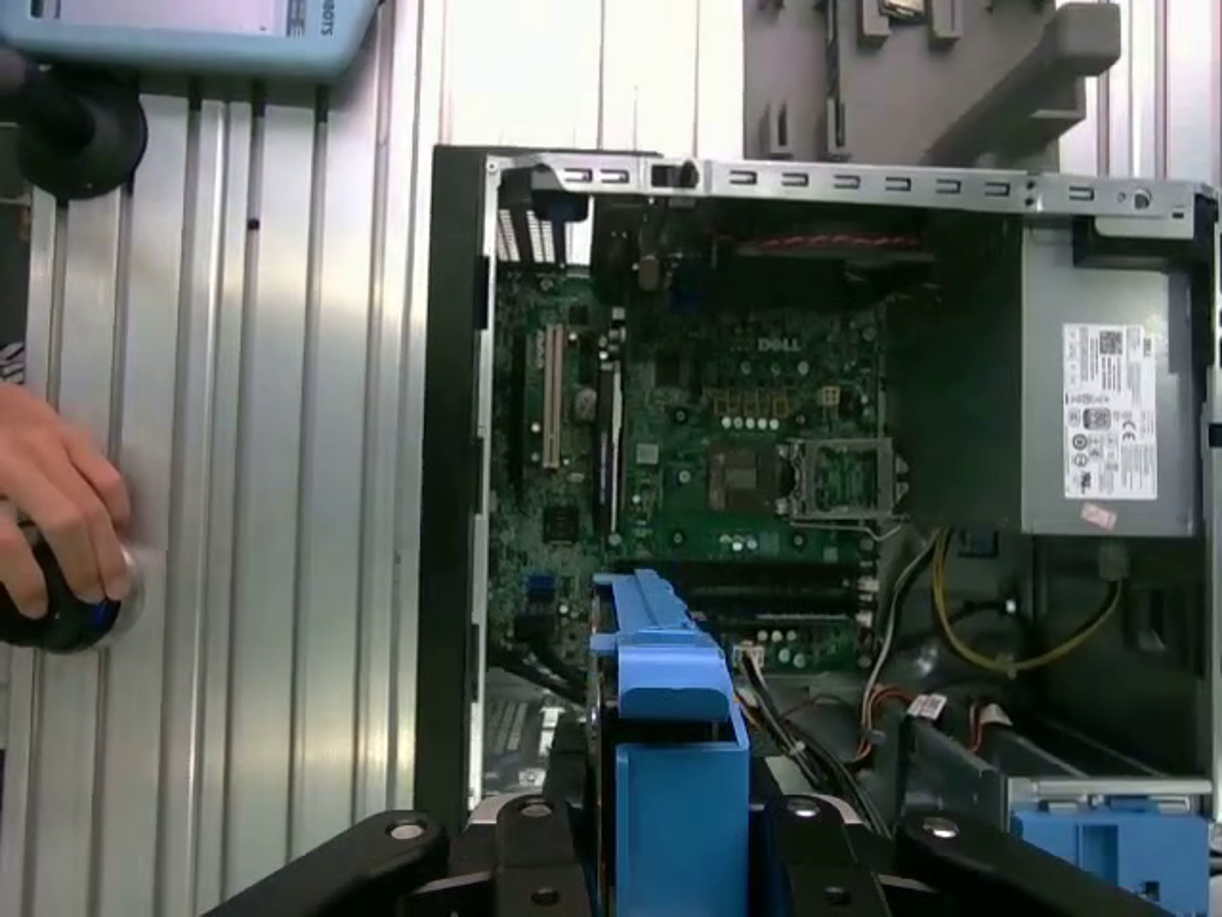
**Question:** With depth measured from the camera, does `depth(the square chip near (739, 469)) > depth(the blue bracket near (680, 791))` hold?
**Answer:** yes

**Question:** Suppose you tipped the photo onto its side so its top edge faced right. Which of the blue bracket or the square chip near (739, 469) would sit nearer the left edge?
**Answer:** the blue bracket

**Question:** Suppose a cable pulls the square chip near (739, 469) and the blue bracket toward the lens at the same speed. Does the blue bracket arrive first?
**Answer:** yes

**Question:** If y coordinates were measured upward from the bottom edge of the photo, which of the square chip near (739, 469) or the blue bracket would have the larger y?
**Answer:** the square chip

